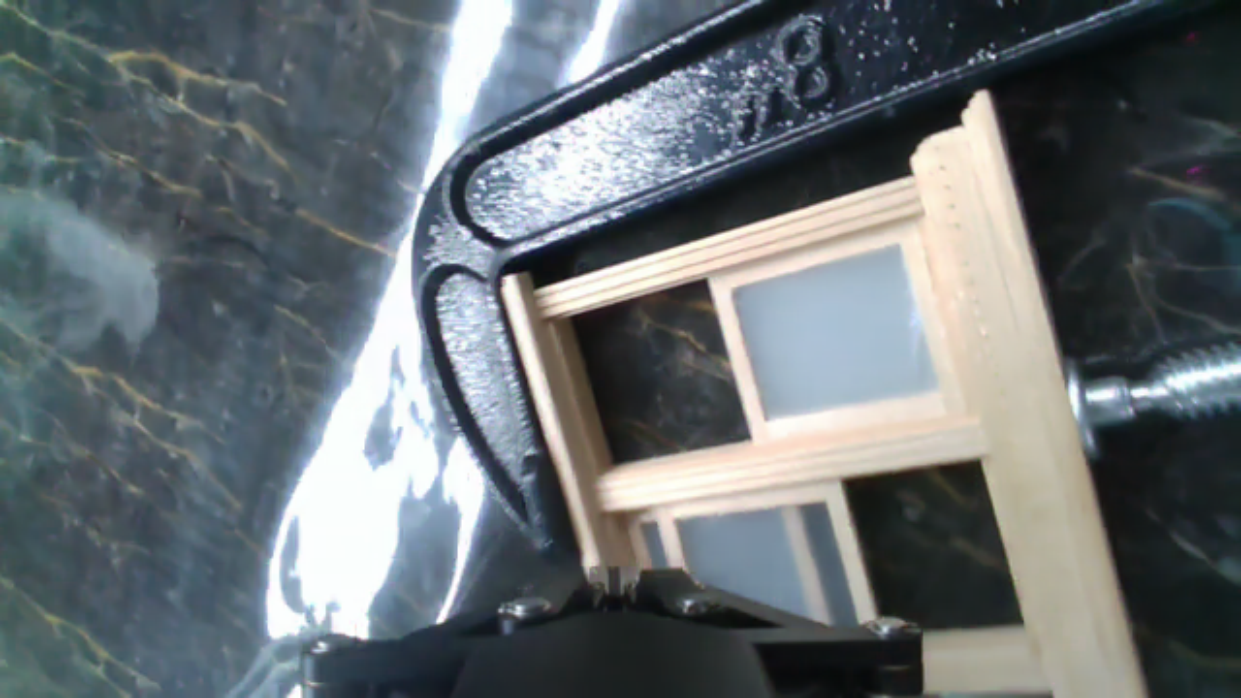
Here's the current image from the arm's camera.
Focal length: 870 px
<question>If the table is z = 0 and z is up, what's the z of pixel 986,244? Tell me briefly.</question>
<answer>Pixel 986,244 is 0.6 inches above the table.</answer>
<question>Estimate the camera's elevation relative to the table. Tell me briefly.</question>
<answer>The lens's height over the table is 9.5 inches.</answer>
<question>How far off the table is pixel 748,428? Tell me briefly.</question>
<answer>Pixel 748,428 is 0.0 inches above the table.</answer>
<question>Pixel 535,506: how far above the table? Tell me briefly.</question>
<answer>Measured up from the table, pixel 535,506 is at 0.8 inches.</answer>
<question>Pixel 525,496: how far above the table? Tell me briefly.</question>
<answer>Pixel 525,496 is 0.7 inches above the table.</answer>
